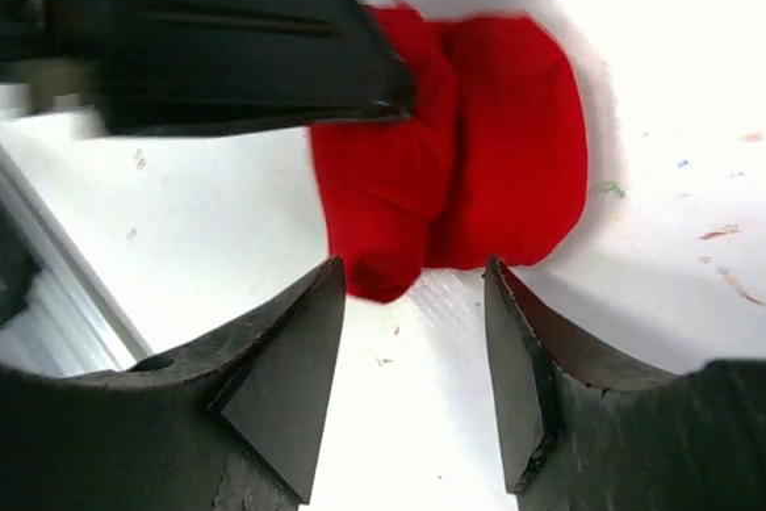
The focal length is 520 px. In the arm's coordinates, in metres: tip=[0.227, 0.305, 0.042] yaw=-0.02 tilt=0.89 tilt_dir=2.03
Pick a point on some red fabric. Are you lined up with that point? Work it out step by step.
Red fabric: at (439, 191)
Going straight down, the gripper lands at: (455, 257)
Offset right in the image ≈ 0.000 m
Offset up in the image ≈ 0.023 m
Image right, in the arm's axes = (cos(yaw), sin(yaw)) = (cos(-0.02), sin(-0.02)) = (1.000, -0.020)
Image up, in the arm's axes = (-sin(yaw), cos(yaw)) = (0.020, 1.000)
Move = offset right * image right + offset up * image up = 0.000 * (1.000, -0.020) + 0.023 * (0.020, 1.000) = (0.000, 0.023) m
Target = tip + move = (0.227, 0.305) + (0.000, 0.023) = (0.227, 0.328) m
Length of the move = sqrt(0.000^2 + 0.023^2) = 0.023 m
Lined up (within 0.02 m)? 0.023 >= 0.02, so no
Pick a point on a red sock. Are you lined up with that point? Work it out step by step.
Red sock: at (518, 195)
Going straight down, the gripper lands at: (455, 257)
Offset right in the image ≈ 0.022 m
Offset up in the image ≈ 0.022 m
Image right, in the arm's axes = (cos(yaw), sin(yaw)) = (cos(-0.02), sin(-0.02)) = (1.000, -0.020)
Image up, in the arm's axes = (-sin(yaw), cos(yaw)) = (0.020, 1.000)
Move = offset right * image right + offset up * image up = 0.022 * (1.000, -0.020) + 0.022 * (0.020, 1.000) = (0.022, 0.022) m
Target = tip + move = (0.227, 0.305) + (0.022, 0.022) = (0.249, 0.327) m
Length of the move = sqrt(0.022^2 + 0.022^2) = 0.031 m
Lined up (within 0.02 m)? 0.031 >= 0.02, so no
